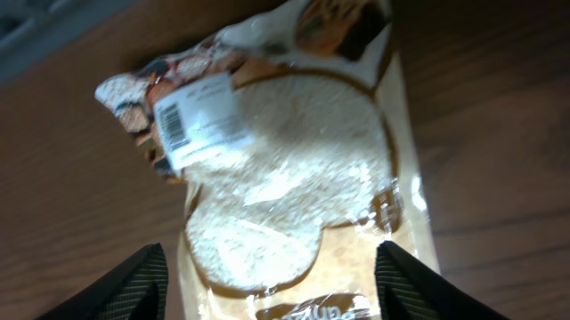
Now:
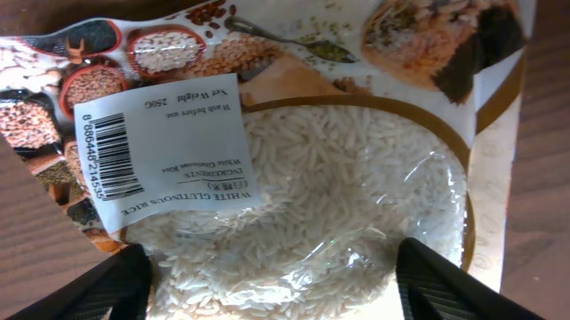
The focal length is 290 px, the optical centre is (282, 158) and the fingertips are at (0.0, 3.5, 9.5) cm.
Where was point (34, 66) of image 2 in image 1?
[133, 89]
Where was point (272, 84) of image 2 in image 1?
[246, 72]
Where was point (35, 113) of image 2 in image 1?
[135, 113]
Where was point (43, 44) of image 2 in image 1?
[137, 77]
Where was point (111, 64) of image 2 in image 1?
[167, 80]
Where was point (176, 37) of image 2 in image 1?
[196, 60]
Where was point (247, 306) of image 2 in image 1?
[256, 203]
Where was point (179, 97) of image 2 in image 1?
[201, 89]
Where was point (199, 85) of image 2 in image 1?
[209, 81]
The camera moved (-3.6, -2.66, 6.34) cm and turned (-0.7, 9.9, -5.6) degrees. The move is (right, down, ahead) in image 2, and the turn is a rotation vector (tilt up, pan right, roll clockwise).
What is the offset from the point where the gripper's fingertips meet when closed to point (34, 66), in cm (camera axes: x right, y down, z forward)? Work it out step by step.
Same point in image 1: (133, 89)
Lens distortion: small
With the camera's turn undone = (133, 89) rotated by (0.7, -9.9, 5.6) degrees = (71, 59)
Parallax in x = 71 - 34 = 37 px
Pixels from centre = 71 - 282 = -211 px
Depth = (focal length · move right - pixels from centre · move ahead) / parallax = (290 · (-3.6) - (-211) · 6.34) / 37 = (-1044 - (-1337.74)) / 37 = 293.74 / 37 = 7.9 cm
Right of the camera = (x - centre x) · depth / focal length = (34 - 282) · 7.9 / 290 = -6.8 cm
Down from the camera = (y - centre y) · depth / focal length = (66 - 158) · 7.9 / 290 = -2.5 cm
Offset = (right, down, depth) - fingertips = (-6.8, -2.5, 7.9) - (0.0, 3.5, 9.5) = (-6.8, -6.0, -1.6) cm
Between the fingers? no
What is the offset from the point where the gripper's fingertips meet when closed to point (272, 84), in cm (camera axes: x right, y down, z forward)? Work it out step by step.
Same point in image 1: (246, 72)
Lens distortion: small
With the camera's turn undone = (246, 72) rotated by (0.7, -9.9, 5.6) degrees = (203, 59)
Parallax in x = 203 - 272 = -69 px
Pixels from centre = 203 - 282 = -79 px
Depth = (focal length · move right - pixels from centre · move ahead) / parallax = (290 · (-3.6) - (-79) · 6.34) / (-69) = (-1044 - (-500.86)) / (-69) = -543.14 / (-69) = 7.9 cm
Right of the camera = (x - centre x) · depth / focal length = (272 - 282) · 7.9 / 290 = -0.3 cm
Down from the camera = (y - centre y) · depth / focal length = (84 - 158) · 7.9 / 290 = -2.0 cm
Offset = (right, down, depth) - fingertips = (-0.3, -2.0, 7.9) - (0.0, 3.5, 9.5) = (-0.3, -5.5, -1.6) cm
Between the fingers? no
